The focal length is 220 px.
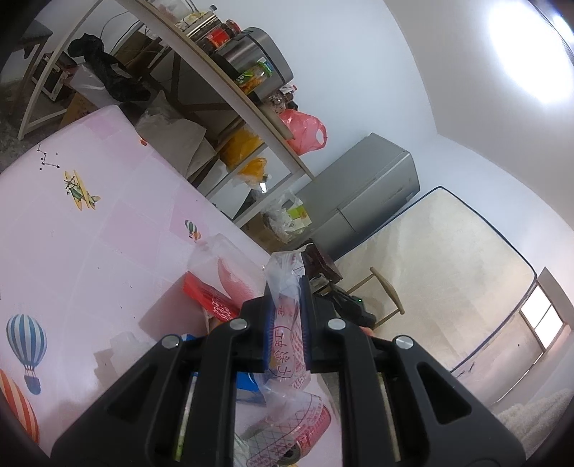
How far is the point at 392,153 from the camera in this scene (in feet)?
6.064

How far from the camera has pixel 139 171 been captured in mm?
335

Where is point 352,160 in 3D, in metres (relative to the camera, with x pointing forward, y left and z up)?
(2.146, -0.666, 0.711)

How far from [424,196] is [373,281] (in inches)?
42.17

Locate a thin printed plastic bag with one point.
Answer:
[287,345]

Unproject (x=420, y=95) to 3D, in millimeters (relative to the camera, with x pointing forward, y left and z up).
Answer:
(2038, -1678, 1697)

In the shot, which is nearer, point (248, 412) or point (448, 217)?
point (248, 412)

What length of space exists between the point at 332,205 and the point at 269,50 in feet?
5.115

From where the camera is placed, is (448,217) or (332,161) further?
(332,161)

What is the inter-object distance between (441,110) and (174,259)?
3.204 metres

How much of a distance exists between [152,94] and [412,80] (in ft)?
8.804

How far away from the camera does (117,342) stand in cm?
13.6

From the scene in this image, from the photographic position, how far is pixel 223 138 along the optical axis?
1369 mm

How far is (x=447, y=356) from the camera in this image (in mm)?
1078

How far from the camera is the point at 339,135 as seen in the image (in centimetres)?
215.0

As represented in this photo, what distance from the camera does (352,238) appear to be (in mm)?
2160

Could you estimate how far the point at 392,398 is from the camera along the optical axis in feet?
0.169

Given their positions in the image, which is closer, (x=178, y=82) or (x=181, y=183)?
(x=181, y=183)
